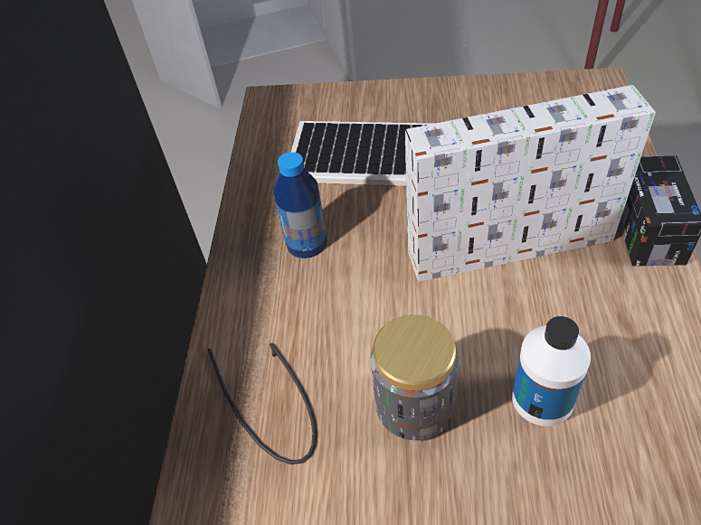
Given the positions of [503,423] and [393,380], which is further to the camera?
[503,423]

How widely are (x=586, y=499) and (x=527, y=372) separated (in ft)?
0.453

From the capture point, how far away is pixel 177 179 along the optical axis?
82.14 inches

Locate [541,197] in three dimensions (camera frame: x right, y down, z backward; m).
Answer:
(0.222, -0.076, -0.773)

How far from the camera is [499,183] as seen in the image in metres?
0.742

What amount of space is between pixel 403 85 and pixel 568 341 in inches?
25.00

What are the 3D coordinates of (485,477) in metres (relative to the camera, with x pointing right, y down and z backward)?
(0.138, 0.221, -0.680)

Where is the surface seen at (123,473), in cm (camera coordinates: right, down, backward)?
(-36.9, 34.4, -107.7)

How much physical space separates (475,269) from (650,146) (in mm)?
354

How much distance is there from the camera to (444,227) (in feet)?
2.555

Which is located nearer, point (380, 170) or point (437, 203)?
point (437, 203)

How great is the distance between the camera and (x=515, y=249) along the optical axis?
2.748 feet

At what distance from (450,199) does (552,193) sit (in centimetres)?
12.5

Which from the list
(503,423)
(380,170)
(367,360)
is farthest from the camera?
(380,170)

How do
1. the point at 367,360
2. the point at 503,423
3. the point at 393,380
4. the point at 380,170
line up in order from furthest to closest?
the point at 380,170 > the point at 367,360 > the point at 503,423 > the point at 393,380

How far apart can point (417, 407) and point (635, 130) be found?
0.383 meters

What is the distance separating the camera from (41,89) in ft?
2.833

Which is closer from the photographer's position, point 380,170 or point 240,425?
point 240,425

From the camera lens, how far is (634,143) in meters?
0.736

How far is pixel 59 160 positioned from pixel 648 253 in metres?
0.778

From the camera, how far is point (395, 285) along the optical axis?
0.849 m

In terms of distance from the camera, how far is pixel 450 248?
2.657ft

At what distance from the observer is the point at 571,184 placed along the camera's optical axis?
0.767 meters
